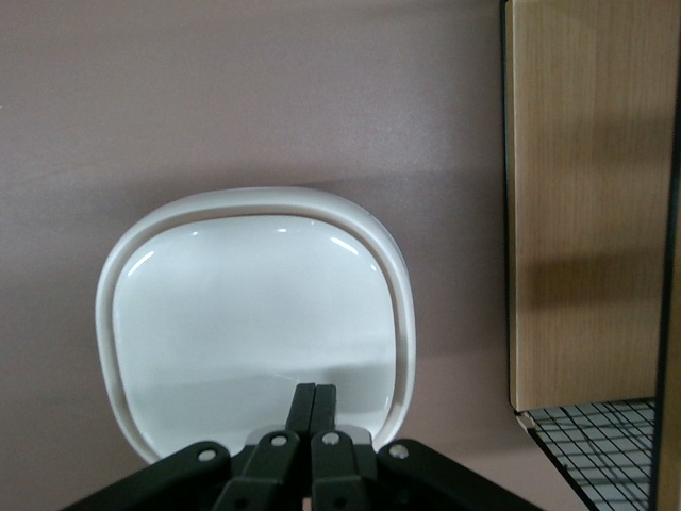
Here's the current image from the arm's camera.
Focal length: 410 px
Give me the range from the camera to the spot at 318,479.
about 3.4 in
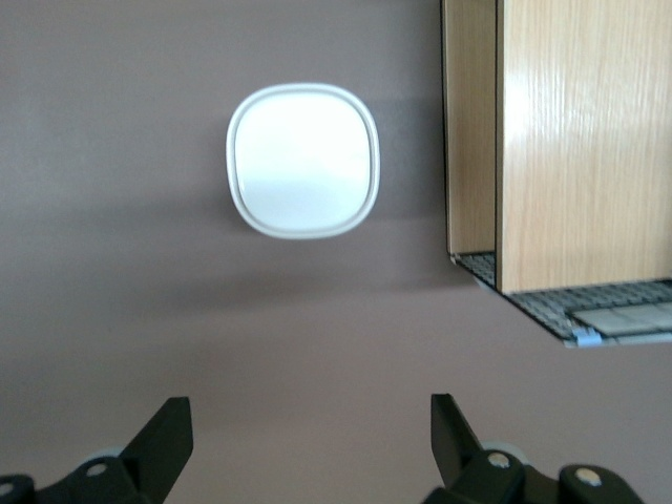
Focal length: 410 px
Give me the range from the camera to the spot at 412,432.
about 22.2 in
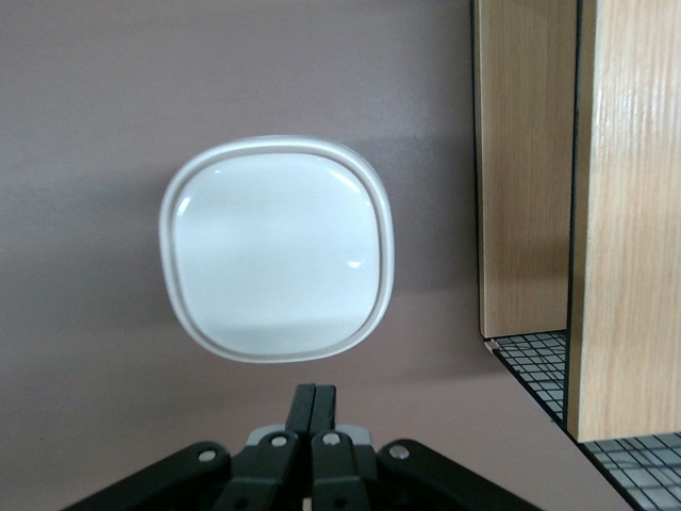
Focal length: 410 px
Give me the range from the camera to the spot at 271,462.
about 3.9 in
